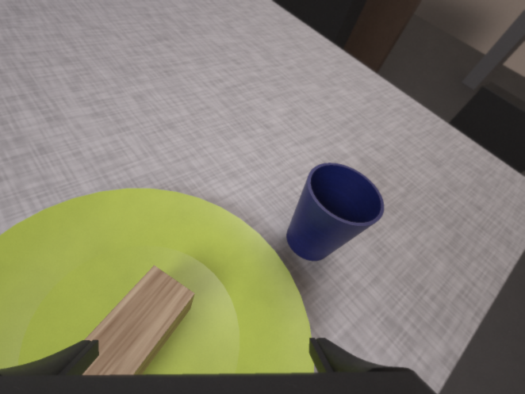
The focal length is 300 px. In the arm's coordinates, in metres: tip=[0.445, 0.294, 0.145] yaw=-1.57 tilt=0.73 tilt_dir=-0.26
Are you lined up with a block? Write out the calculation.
Block: at (139, 325)
Going straight down, the gripper lands at: (182, 386)
Gap right in the image ~ -0.033 m
Gap up in the image ~ 0.030 m
Image right, in the arm's axes = (cos(yaw), sin(yaw)) = (cos(-1.57), sin(-1.57)) = (0.001, -1.000)
Image up, in the arm's axes = (-sin(yaw), cos(yaw)) = (1.000, 0.001)
Move = gap right * image right + gap up * image up = -0.033 * (0.001, -1.000) + 0.030 * (1.000, 0.001) = (0.030, 0.033) m
Goal = tip + move = (0.445, 0.294) + (0.030, 0.033) = (0.475, 0.327) m
Length of the move = sqrt(0.030**2 + 0.033**2) = 0.045 m
Lined up (within 0.02 m)? 0.045 >= 0.02, so no
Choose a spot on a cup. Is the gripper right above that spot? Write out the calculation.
Cup: at (339, 198)
Going straight down, the gripper lands at: (182, 386)
Gap right in the image ~ 0.136 m
Gap up in the image ~ 0.160 m
Image right, in the arm's axes = (cos(yaw), sin(yaw)) = (cos(-1.57), sin(-1.57)) = (0.001, -1.000)
Image up, in the arm's axes = (-sin(yaw), cos(yaw)) = (1.000, 0.001)
Move = gap right * image right + gap up * image up = 0.136 * (0.001, -1.000) + 0.160 * (1.000, 0.001) = (0.160, -0.136) m
Goal = tip + move = (0.445, 0.294) + (0.160, -0.136) = (0.605, 0.158) m
Length of the move = sqrt(0.160**2 + (-0.136)**2) = 0.210 m
Lined up (within 0.02 m)? 0.210 >= 0.02, so no
